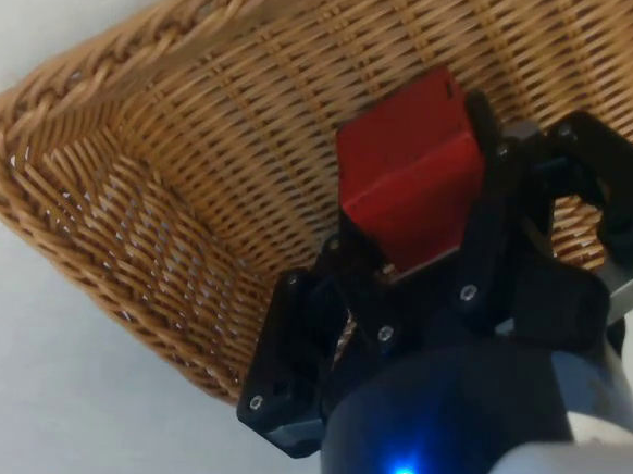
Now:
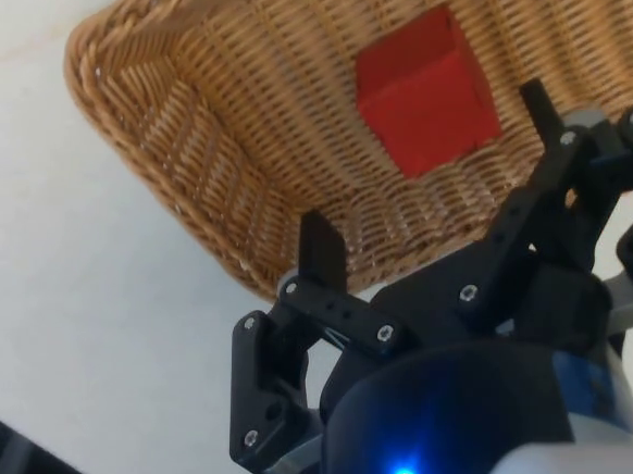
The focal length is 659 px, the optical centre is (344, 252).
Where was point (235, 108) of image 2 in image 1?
[194, 183]
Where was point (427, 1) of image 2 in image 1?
[424, 59]
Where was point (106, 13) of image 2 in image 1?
[13, 95]
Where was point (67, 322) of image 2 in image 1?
[16, 409]
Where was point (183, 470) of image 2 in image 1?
out of view
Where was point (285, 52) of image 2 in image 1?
[252, 121]
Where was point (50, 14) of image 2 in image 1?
out of view
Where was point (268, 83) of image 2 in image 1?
[232, 155]
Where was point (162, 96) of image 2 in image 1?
[100, 177]
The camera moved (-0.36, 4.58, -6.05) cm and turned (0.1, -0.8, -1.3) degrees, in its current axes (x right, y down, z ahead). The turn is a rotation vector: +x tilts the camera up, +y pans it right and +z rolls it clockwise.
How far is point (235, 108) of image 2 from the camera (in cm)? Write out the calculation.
Same point in image 1: (194, 183)
Lens distortion: small
Corrected for the turn = (194, 183) rotated by (-0.1, 0.8, 1.3) degrees = (205, 181)
Shift in y = 181 - 108 = 73 px
Pixels from centre = 181 - 252 = -71 px
Depth = (focal length * move down - pixels from centre * move ahead) / shift = (659 * 4.58 - (-71) * (-6.05)) / 73 = (3018.22 - 429.55) / 73 = 2588.67 / 73 = 35.5 cm
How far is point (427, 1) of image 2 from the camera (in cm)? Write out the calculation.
Same point in image 1: (424, 59)
Lens distortion: small
Corrected for the turn = (424, 59) rotated by (-0.1, 0.8, 1.3) degrees = (438, 62)
Shift in y = 62 - 1 = 61 px
Pixels from centre = 62 - 252 = -190 px
Depth = (focal length * move down - pixels from centre * move ahead) / shift = (659 * 4.58 - (-190) * (-6.05)) / 61 = (3018.22 - 1149.5) / 61 = 1868.72 / 61 = 30.6 cm
